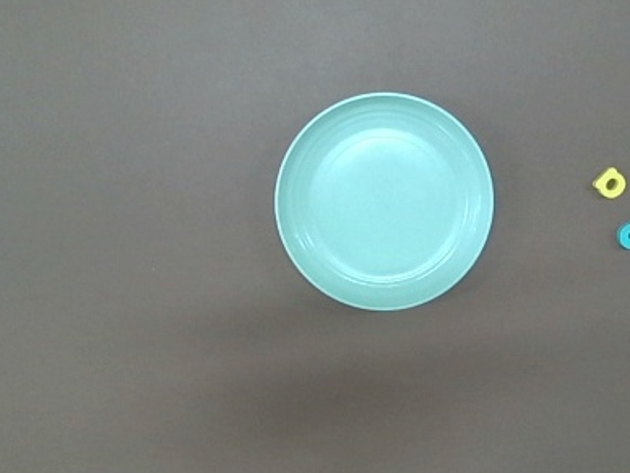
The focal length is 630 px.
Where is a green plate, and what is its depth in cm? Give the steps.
Pixel: (385, 200)
Endpoints: (306, 279), (461, 124)
Size in the image = sqrt((461 - 306)**2 + (279 - 124)**2) = 219 px
Real size ~ 19.8 cm
Distance from the camera = focal length * real size / size in the image = 630 * 19.8 / 219 = 57.0 cm
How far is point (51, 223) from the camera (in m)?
0.595
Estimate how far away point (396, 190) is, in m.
0.586
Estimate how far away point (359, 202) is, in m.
0.587
